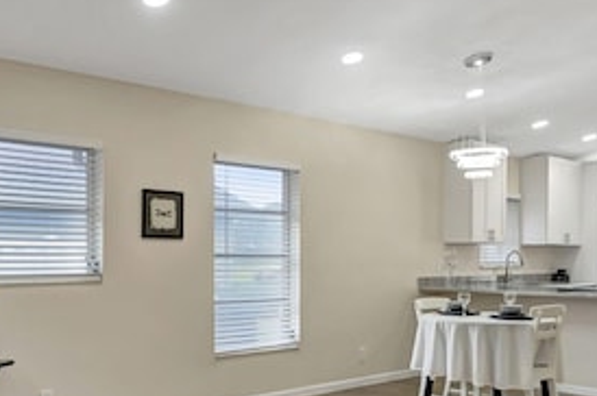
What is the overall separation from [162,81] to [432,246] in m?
3.78

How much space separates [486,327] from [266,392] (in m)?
1.87

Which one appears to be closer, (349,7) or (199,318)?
(349,7)

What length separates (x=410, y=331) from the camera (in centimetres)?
670

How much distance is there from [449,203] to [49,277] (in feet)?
15.3

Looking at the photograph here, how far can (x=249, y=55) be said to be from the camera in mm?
4338

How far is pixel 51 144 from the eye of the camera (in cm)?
409

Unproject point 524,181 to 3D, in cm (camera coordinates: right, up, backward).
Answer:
(277, 16, -835)

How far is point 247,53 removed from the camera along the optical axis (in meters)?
4.30

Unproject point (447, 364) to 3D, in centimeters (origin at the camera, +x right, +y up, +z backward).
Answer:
(111, -128, -483)

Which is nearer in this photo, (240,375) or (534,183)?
(240,375)

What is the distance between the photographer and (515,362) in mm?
4561

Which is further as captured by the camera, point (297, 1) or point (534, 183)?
point (534, 183)

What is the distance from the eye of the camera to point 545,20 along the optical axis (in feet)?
14.7

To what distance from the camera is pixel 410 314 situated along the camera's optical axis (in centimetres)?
673

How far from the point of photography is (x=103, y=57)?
4.06 meters

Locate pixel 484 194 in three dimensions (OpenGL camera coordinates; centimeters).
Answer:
(198, 0, -717)

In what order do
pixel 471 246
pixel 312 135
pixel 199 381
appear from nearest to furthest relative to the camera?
1. pixel 199 381
2. pixel 312 135
3. pixel 471 246

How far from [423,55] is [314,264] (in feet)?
6.67

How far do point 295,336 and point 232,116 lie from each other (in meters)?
2.01

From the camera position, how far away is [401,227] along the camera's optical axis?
6738 millimetres

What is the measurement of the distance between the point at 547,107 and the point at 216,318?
3.75 m

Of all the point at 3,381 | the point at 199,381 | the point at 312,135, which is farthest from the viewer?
the point at 312,135
